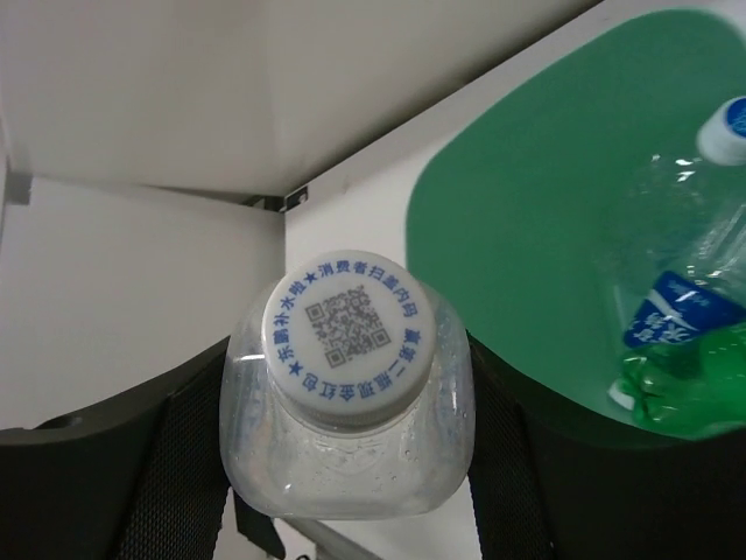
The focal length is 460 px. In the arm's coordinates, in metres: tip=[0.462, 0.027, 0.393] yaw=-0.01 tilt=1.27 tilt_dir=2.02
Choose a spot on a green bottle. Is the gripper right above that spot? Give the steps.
Green bottle: at (682, 390)
Spot straight below the gripper: (708, 347)
Offset right in the image ≈ -0.018 m
Offset up in the image ≈ -0.031 m
Image right, in the arm's axes = (cos(yaw), sin(yaw)) = (cos(-0.01), sin(-0.01)) = (1.000, -0.010)
Image up, in the arm's axes = (-sin(yaw), cos(yaw)) = (0.010, 1.000)
Move = offset right * image right + offset up * image up = -0.018 * (1.000, -0.010) + (-0.031) * (0.010, 1.000) = (-0.018, -0.031) m
Target = tip + move = (0.462, 0.027) + (-0.018, -0.031) = (0.444, -0.004) m
Length of the move = sqrt((-0.018)^2 + (-0.031)^2) = 0.036 m
Lined up (within 0.02 m)? 0.036 >= 0.02, so no
